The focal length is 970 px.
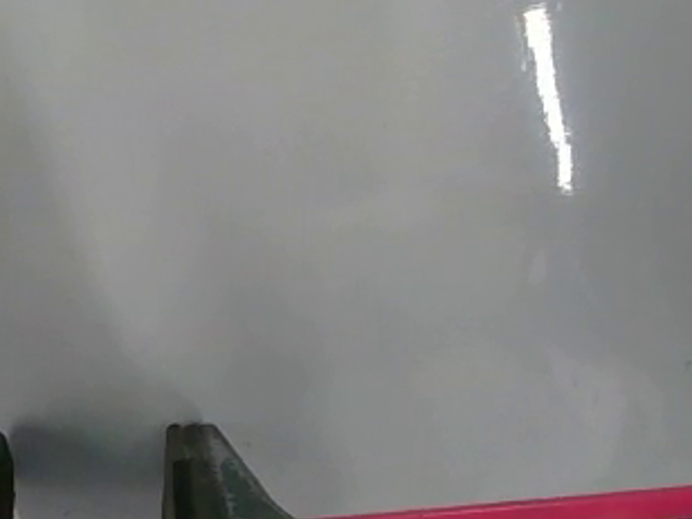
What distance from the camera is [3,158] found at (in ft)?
0.417

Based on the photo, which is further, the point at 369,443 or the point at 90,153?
the point at 369,443

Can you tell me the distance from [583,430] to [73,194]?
0.086m

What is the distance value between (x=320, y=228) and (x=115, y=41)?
38 millimetres

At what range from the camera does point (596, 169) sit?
0.144 metres

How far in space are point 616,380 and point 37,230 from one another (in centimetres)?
8.9

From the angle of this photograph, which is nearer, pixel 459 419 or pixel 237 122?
pixel 237 122

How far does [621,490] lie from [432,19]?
0.265ft

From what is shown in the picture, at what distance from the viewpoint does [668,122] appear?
14.3 cm

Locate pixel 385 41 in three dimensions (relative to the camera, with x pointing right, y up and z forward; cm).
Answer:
(0.4, 2.9, 13.2)

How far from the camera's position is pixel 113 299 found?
0.136 m

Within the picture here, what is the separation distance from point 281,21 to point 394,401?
5.9 cm

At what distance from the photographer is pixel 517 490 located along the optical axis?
159 millimetres

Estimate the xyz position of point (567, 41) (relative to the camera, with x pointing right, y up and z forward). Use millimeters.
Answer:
(28, 29, 137)

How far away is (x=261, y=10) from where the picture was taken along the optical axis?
0.128m

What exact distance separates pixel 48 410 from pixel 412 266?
0.190ft

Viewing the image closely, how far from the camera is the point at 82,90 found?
12.7 centimetres

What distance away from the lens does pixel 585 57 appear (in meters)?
0.138

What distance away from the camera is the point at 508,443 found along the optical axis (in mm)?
155

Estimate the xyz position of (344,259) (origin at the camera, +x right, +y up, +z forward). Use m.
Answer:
(-0.001, 0.000, 0.141)
